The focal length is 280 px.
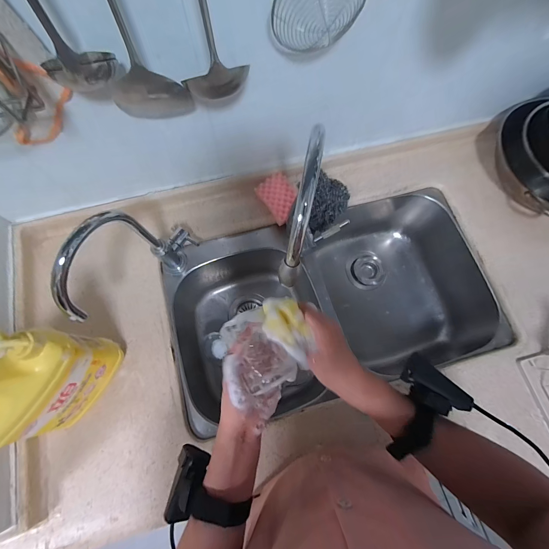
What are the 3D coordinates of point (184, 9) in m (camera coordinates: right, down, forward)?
(-0.105, -0.309, 0.332)

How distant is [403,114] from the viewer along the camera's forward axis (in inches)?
24.16

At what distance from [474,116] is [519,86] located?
97 millimetres

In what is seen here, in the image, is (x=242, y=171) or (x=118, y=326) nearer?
(x=118, y=326)

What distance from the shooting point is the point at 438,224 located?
2.315 feet

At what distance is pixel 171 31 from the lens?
0.35 metres

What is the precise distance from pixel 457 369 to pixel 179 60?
0.69m

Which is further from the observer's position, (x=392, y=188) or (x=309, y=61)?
(x=392, y=188)

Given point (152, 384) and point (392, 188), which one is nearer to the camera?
point (152, 384)

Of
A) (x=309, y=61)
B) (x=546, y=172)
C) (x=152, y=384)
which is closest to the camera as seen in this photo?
(x=309, y=61)

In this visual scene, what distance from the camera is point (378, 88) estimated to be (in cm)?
52.5

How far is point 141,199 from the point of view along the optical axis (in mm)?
592

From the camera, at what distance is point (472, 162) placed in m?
0.71

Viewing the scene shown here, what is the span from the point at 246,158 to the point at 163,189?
0.19 meters

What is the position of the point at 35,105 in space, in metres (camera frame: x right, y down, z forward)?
(-0.277, -0.196, 0.329)

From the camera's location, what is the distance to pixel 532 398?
0.53 m

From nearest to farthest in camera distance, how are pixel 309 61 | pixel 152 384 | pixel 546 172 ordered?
pixel 309 61 < pixel 152 384 < pixel 546 172

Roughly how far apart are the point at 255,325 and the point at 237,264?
15.61 inches

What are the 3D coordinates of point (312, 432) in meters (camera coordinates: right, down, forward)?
(0.068, 0.281, 0.506)

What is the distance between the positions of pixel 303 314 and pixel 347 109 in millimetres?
429

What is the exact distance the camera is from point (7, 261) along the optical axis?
1.726ft

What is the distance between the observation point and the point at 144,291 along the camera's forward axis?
0.58m

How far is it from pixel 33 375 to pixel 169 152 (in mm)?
408
